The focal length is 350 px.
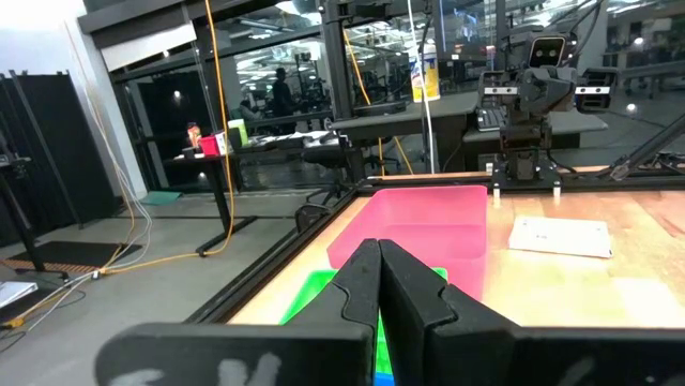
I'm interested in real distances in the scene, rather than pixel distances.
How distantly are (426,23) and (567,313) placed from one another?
38.25 inches

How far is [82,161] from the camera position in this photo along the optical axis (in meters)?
3.91

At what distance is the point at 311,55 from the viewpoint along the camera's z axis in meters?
3.46

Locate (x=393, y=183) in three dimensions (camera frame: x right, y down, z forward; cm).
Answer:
(11.9, -3.2, 86.9)

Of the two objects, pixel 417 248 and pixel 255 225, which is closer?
pixel 417 248

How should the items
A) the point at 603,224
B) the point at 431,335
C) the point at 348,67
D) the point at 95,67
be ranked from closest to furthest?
1. the point at 431,335
2. the point at 603,224
3. the point at 348,67
4. the point at 95,67

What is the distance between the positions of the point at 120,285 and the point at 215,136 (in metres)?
1.29

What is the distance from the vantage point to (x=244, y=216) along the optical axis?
3.61m

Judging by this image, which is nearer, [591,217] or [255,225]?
[591,217]

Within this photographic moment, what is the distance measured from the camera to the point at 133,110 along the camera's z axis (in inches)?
166.40

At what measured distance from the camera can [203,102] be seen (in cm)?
392.7

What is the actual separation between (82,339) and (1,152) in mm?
1889

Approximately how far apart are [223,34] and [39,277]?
2.76 meters

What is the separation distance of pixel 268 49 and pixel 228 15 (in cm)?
50.5

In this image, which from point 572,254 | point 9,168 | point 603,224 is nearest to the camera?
point 572,254

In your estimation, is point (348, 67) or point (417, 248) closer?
point (417, 248)

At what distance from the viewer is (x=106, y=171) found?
4159 mm

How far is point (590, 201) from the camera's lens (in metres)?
0.62

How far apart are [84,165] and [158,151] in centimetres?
80.3

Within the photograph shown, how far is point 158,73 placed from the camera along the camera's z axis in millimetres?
3920

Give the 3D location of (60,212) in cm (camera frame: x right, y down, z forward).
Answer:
(-320.9, 18.1, 385.6)

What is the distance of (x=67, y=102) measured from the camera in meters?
3.77

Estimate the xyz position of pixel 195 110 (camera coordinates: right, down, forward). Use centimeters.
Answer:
(-174.1, -99.1, 399.4)
